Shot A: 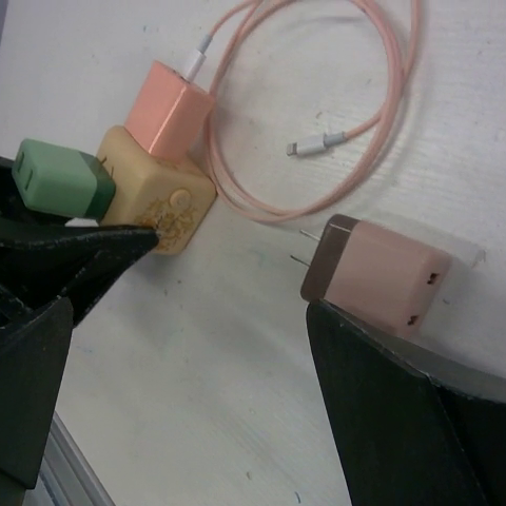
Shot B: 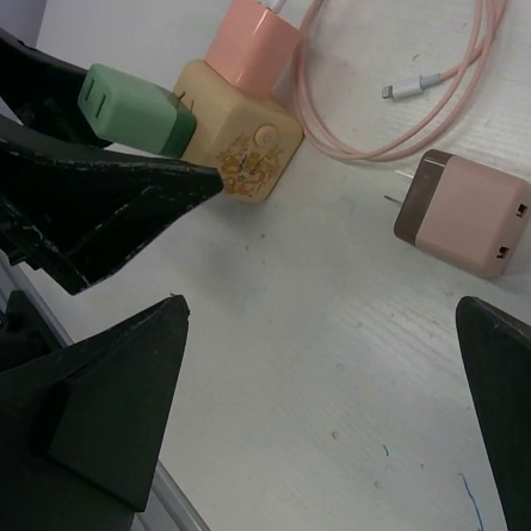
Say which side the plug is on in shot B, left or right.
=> Right.
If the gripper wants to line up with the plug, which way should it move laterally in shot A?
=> Right.
